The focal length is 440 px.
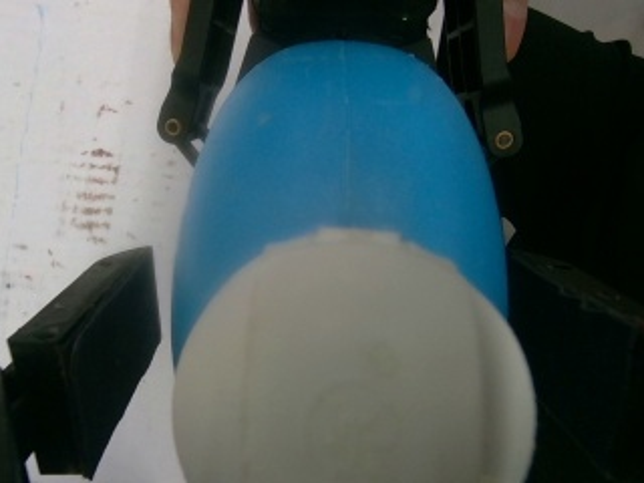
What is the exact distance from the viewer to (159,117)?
4.49 inches

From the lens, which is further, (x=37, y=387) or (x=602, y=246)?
(x=602, y=246)

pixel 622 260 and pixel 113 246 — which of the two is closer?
pixel 113 246

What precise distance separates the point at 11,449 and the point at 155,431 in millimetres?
301

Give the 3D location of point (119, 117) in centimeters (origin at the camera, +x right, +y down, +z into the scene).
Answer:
(-15.5, -9.5, 32.1)

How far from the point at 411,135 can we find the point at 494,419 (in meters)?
0.046

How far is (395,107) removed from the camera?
7.9 centimetres

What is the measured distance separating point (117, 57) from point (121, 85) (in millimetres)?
22

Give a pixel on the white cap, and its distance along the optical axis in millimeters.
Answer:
(349, 363), 46 millimeters

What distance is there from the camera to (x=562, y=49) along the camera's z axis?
45.0 cm

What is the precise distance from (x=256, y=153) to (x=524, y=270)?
7.0cm

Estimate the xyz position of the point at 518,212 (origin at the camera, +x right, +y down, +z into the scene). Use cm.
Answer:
(21.6, -3.3, 50.5)

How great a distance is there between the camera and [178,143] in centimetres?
11.9

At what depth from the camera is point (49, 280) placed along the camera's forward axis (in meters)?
0.318

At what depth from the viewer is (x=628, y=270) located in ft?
1.251

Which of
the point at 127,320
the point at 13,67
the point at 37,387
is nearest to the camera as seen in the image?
the point at 37,387

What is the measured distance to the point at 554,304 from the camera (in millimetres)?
98

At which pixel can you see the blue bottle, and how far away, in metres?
(339, 151), 0.072 metres

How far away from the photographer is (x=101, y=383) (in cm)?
8.8
